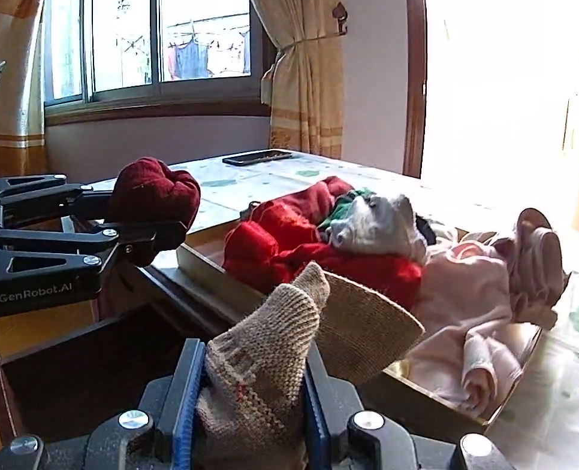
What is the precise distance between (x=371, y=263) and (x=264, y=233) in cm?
8.9

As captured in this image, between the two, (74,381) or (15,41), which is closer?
(74,381)

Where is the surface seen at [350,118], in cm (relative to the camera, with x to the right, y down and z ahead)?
(21.8, -40.3, 123.3)

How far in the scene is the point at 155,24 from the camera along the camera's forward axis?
1395 millimetres

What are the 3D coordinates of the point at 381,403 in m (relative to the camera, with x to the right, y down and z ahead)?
(0.051, 0.088, 0.178)

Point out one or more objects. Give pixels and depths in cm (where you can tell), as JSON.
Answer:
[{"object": "shallow tray", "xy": [518, 370]}, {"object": "beige knit garment", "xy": [271, 351], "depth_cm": 9.9}]

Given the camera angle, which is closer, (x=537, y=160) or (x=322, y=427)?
(x=322, y=427)

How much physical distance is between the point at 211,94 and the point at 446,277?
1.357 metres

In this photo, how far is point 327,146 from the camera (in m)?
1.240

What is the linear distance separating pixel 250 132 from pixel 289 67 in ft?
0.950

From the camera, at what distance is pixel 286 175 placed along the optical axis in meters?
0.698

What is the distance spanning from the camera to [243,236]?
27.9 centimetres

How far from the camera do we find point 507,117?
1.037 meters

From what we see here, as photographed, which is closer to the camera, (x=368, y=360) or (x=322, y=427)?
(x=322, y=427)

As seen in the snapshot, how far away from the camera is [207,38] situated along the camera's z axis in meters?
1.373

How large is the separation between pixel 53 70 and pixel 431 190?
2150 mm

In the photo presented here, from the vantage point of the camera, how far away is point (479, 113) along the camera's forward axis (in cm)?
108.3

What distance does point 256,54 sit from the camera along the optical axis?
1251 millimetres
